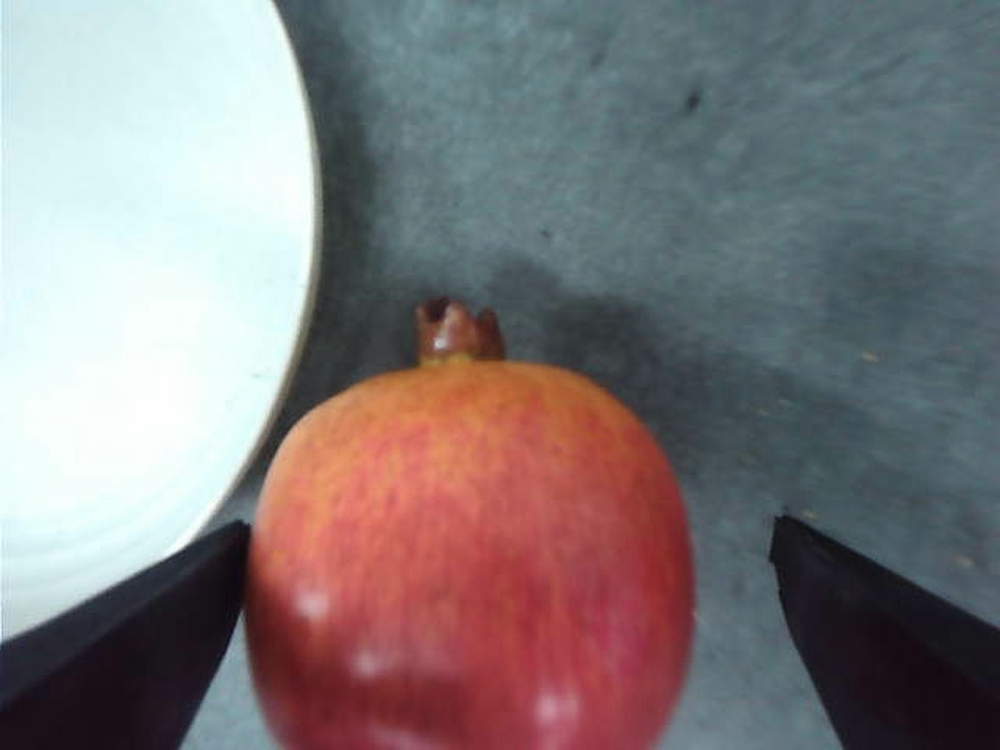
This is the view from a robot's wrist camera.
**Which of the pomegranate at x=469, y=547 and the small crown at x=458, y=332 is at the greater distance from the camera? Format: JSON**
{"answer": "small crown"}

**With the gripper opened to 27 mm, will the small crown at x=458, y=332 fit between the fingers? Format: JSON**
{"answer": true}

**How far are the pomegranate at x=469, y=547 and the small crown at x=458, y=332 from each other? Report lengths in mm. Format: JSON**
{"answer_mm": 40}

